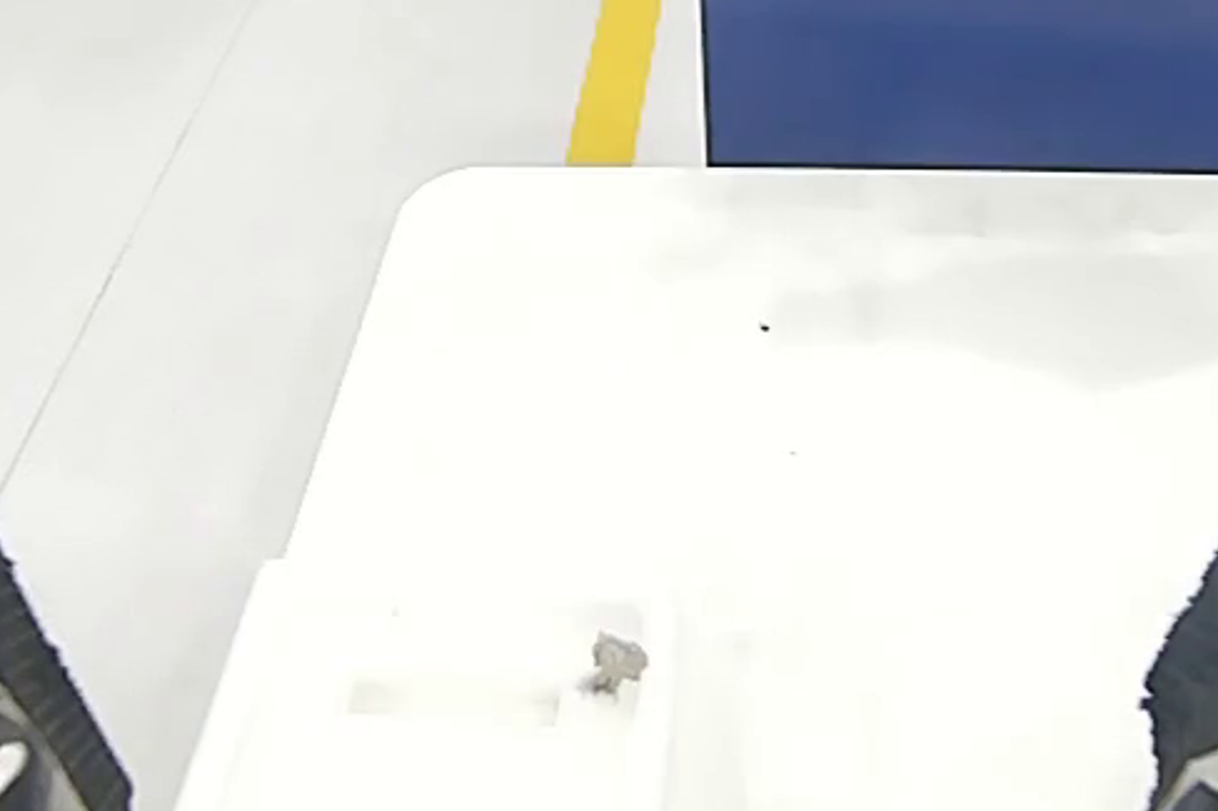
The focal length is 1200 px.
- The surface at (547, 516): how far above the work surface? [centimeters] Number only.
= 0.0
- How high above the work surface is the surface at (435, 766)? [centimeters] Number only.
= 2.5
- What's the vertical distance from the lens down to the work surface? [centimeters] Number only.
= 50.3
